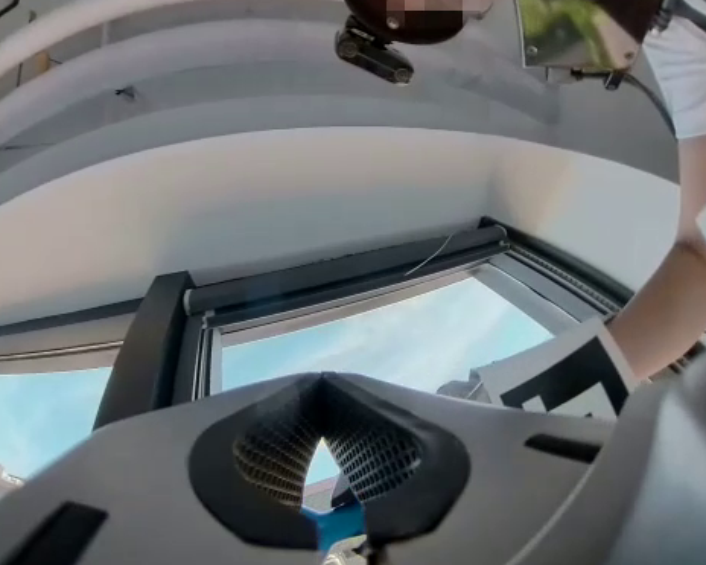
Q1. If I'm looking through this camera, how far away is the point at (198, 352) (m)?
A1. 0.284 meters

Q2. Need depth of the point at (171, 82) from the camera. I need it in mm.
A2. 309 millimeters

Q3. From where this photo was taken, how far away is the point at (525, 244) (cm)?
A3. 57.8 centimeters

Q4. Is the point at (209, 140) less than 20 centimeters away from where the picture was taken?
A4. no

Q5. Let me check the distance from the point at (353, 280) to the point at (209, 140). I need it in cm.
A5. 37.3 centimeters

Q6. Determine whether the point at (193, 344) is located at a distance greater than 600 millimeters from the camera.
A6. no

